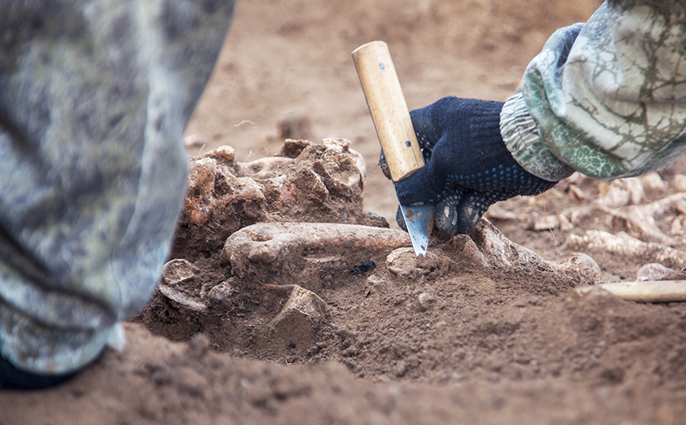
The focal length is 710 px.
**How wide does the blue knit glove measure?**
0.112 m

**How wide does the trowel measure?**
0.029 m

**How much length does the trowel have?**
0.186 m

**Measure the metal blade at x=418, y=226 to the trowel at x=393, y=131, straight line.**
0.087 m

